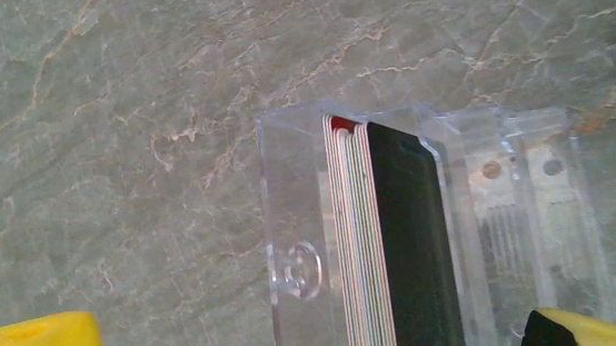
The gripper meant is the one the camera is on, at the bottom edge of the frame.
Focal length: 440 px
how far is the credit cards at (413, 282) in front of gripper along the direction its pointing 0.031 metres
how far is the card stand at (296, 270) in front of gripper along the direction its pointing 0.116 metres
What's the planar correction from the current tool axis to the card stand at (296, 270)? left 0.006 metres, down 0.076 metres
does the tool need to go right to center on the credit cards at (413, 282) yes
